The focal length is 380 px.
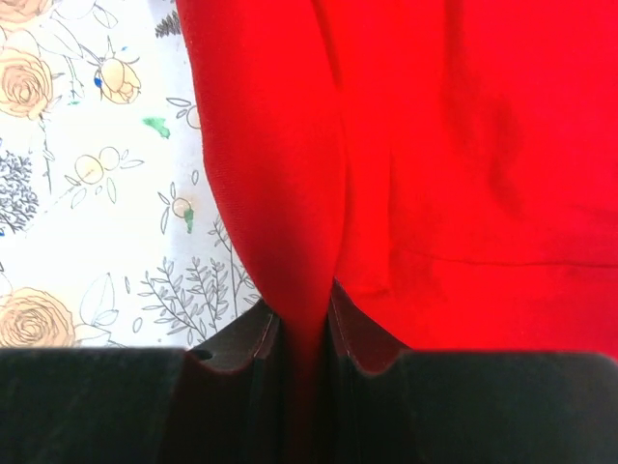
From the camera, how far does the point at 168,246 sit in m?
0.166

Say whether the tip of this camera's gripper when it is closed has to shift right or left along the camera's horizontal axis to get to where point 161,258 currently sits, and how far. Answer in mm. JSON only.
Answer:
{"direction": "left", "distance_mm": 64}

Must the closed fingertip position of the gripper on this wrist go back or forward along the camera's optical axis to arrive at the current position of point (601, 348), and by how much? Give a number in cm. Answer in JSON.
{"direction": "forward", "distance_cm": 2.4}

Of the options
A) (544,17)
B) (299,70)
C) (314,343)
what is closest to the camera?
(314,343)

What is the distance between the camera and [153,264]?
0.167 m

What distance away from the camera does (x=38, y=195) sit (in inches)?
6.34

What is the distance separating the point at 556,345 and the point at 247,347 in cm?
15.7

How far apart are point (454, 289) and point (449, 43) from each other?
101 mm

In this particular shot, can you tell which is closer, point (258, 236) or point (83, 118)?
point (258, 236)

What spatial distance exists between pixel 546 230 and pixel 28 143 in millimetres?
223

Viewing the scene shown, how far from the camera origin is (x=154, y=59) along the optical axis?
0.511 ft

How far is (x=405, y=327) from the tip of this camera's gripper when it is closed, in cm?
5.1

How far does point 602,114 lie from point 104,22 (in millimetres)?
207

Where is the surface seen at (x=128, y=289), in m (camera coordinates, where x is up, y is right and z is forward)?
(-0.024, -0.080, 0.168)

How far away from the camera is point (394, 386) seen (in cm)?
4.4

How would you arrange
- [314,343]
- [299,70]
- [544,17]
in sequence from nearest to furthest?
1. [314,343]
2. [299,70]
3. [544,17]

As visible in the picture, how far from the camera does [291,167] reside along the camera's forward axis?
12.1 cm

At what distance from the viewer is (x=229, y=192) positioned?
0.395ft

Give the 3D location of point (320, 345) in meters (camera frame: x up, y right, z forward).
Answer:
(-0.031, 0.003, 0.108)

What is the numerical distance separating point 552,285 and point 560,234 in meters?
0.024

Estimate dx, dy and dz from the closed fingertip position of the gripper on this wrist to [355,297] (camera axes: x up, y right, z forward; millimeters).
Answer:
(-6, 21, 11)

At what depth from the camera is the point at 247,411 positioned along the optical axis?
64 mm

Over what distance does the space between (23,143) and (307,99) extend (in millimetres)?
124

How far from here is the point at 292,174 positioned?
0.398 ft

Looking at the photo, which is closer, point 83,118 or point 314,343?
point 314,343

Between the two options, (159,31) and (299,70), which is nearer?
(299,70)

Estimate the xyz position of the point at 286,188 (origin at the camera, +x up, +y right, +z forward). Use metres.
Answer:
(0.015, -0.007, 0.120)
